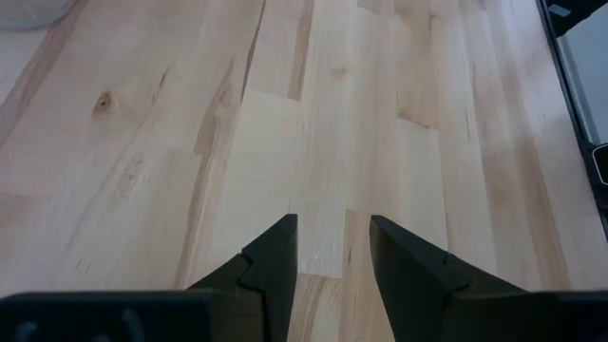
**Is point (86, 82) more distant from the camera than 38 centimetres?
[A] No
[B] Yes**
A

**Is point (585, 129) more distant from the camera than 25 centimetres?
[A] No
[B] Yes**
B

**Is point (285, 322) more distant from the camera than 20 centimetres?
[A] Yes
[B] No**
B

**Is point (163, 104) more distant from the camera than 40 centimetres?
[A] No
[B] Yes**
A

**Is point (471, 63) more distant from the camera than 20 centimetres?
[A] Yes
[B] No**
A

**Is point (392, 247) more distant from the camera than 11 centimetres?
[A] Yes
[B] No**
B

